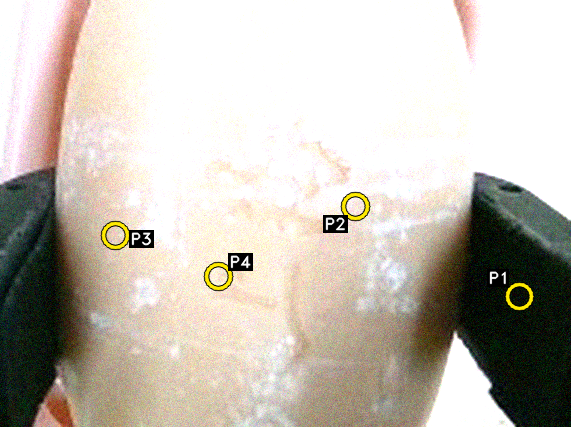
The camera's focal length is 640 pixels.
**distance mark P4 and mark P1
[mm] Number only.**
37

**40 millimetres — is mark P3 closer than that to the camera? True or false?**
False.

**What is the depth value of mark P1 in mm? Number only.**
82

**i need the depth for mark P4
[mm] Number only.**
74

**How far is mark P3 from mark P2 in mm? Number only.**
28

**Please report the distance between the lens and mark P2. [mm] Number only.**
75

